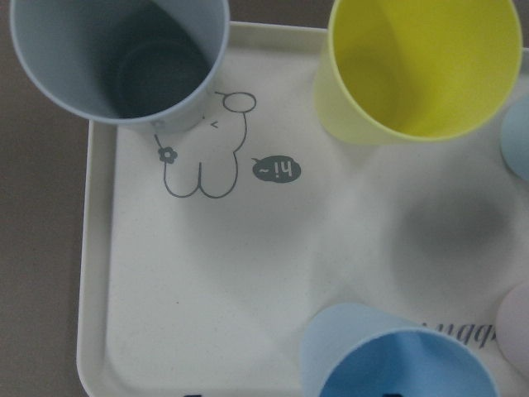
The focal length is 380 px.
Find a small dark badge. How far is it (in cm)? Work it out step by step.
Pixel: (274, 169)
Endpoints: (253, 169), (300, 169)
Size in the image = 300 - 253 = 47 px
Actual size ≈ 2.8 cm
Depth = focal length * actual size / size in the image = 380 * 2.8 / 47 = 22.6 cm
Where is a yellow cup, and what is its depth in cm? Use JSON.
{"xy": [414, 70], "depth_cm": 21.1}
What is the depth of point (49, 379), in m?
0.21
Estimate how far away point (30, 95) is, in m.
0.22
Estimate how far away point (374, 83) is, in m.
0.23
